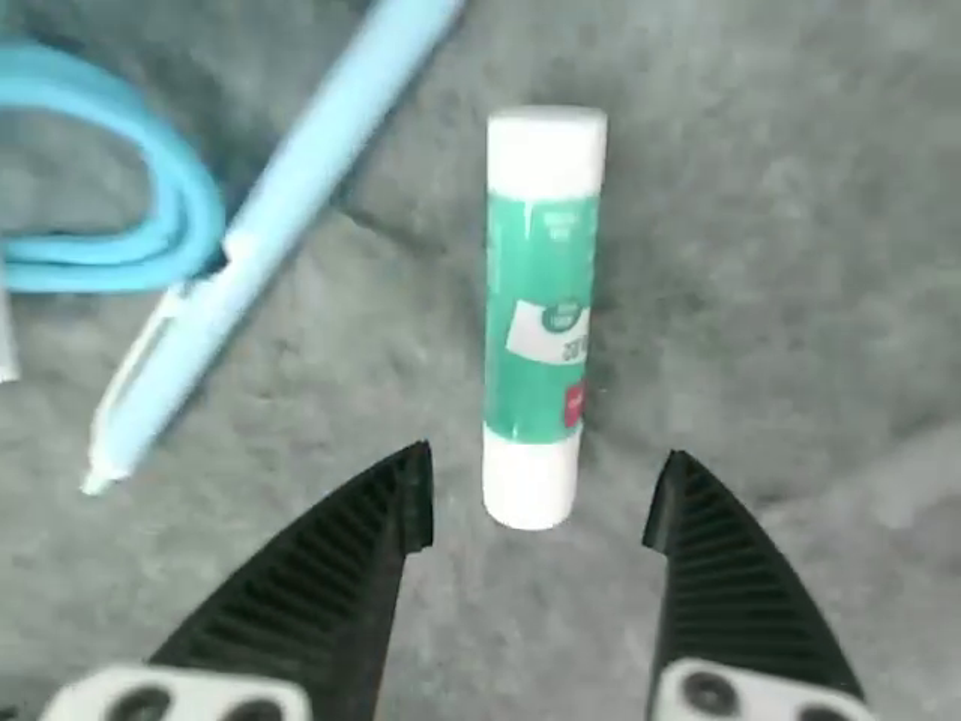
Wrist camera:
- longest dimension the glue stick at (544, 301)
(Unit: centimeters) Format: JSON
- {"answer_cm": 8.6}
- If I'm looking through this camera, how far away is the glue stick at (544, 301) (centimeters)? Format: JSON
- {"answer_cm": 12.6}
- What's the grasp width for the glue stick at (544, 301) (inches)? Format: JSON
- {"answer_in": 0.8}
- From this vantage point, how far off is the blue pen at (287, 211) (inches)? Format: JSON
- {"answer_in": 5.2}
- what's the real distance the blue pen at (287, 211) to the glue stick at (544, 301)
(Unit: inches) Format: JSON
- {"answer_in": 2.1}
